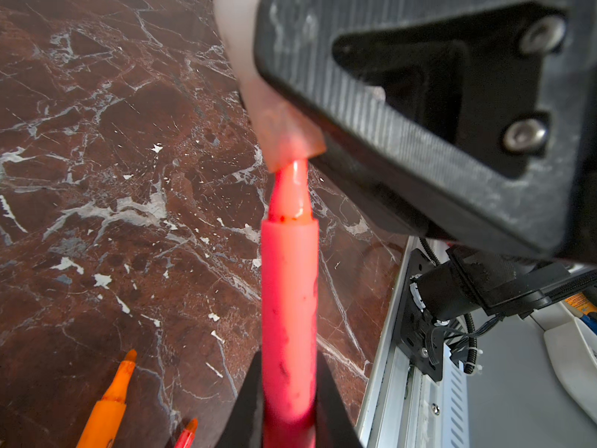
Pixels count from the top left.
Judging by eye, pixel (422, 430) is 25.2 cm from the camera.
In the comparison between pixel (50, 78) and pixel (443, 380), the closer to the camera is pixel (50, 78).
The camera sees pixel (240, 228) at a depth of 26.4 cm.
From the lens, pixel (34, 92) is about 21.7 cm away.
The actual distance between pixel (240, 228) and pixel (50, 78) is close to 22.5 cm.
As the crow flies, pixel (493, 308) to pixel (422, 430) is 14.0 cm.
Going straight from pixel (34, 92) to pixel (413, 389) covers 45.9 cm.
Pixel (493, 308) lies at roughly 27.9 cm from the camera.
